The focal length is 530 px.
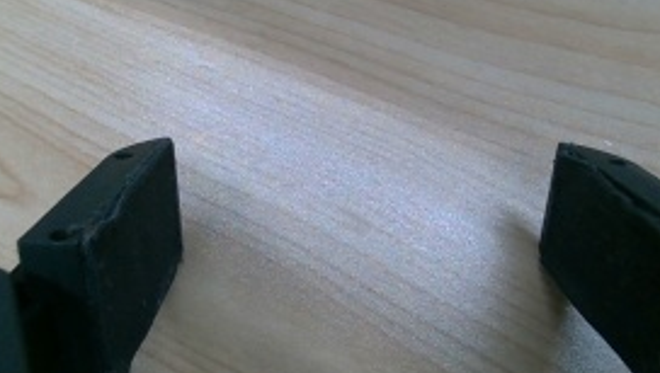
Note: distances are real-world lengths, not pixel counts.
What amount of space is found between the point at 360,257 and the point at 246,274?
0.022 metres

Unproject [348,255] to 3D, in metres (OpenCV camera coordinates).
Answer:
(0.004, 0.013, 0.105)

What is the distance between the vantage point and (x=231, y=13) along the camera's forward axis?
0.428ft

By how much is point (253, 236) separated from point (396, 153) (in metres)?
0.035

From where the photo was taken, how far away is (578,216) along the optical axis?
0.083 metres

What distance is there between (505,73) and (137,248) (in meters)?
0.092

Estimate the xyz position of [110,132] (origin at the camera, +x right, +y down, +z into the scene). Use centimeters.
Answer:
(-4.9, -1.2, 11.5)

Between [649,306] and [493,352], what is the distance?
0.034 metres

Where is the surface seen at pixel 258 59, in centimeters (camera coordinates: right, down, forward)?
(-1.7, -3.1, 12.5)

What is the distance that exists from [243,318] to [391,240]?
0.032 metres

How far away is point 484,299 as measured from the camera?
10.2 centimetres

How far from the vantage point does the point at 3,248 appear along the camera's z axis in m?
0.104

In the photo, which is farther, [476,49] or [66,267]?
[476,49]

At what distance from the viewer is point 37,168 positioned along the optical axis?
11.1 cm

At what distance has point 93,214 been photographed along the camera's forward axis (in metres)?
0.065

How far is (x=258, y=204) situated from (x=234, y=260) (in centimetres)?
1.3

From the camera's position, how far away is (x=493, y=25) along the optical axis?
0.131m

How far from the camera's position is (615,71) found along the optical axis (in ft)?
0.412

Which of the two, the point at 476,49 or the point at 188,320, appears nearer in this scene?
the point at 188,320

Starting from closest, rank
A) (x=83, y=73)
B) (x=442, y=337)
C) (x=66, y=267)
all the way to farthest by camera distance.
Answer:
(x=66, y=267), (x=442, y=337), (x=83, y=73)

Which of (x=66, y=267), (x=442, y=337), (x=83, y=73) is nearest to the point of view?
(x=66, y=267)

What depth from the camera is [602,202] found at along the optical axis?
3.02 inches

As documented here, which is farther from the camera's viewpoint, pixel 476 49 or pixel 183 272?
pixel 476 49
